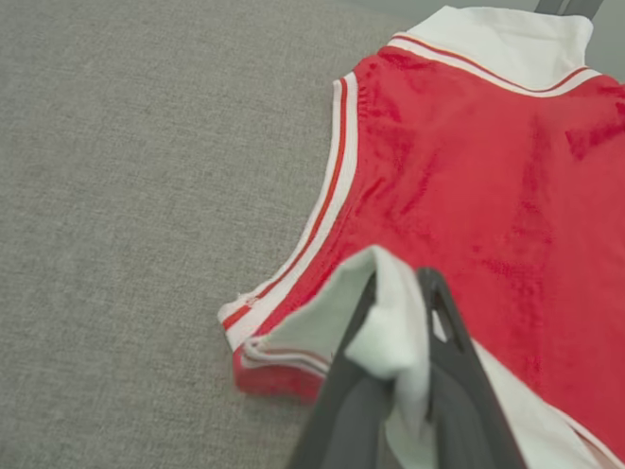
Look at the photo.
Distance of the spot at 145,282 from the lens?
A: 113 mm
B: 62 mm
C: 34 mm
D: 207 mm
D
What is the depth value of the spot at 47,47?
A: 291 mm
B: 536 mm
A
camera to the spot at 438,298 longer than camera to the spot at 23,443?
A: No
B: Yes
A
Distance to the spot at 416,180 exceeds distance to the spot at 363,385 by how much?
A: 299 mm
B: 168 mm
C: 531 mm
B
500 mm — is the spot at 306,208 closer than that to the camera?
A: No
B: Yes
B
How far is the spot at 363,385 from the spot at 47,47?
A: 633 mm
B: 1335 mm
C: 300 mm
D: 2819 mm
C
